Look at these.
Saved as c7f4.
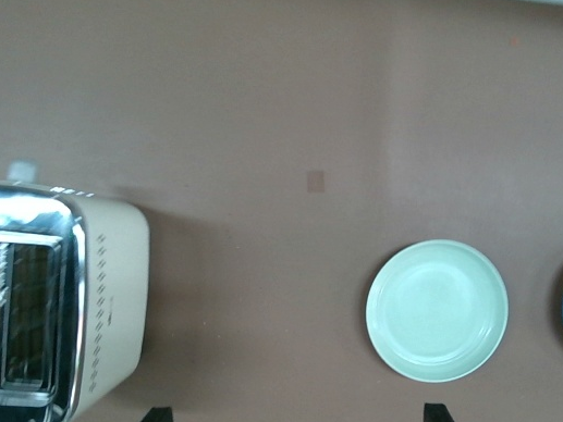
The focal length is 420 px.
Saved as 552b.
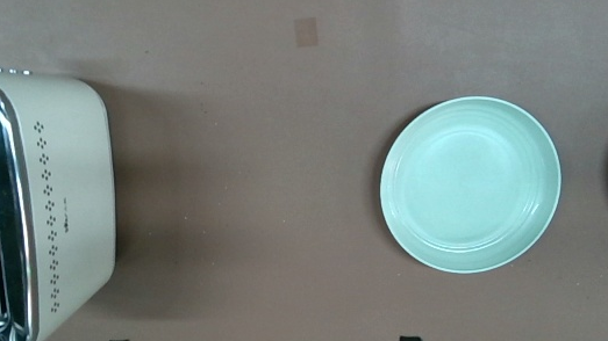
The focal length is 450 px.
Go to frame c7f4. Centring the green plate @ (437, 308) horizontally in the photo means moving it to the left.
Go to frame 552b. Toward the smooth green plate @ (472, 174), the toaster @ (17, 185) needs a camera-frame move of 41 cm to the right, 1 cm up and 17 cm forward.
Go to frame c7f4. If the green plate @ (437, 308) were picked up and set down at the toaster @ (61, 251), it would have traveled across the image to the left.
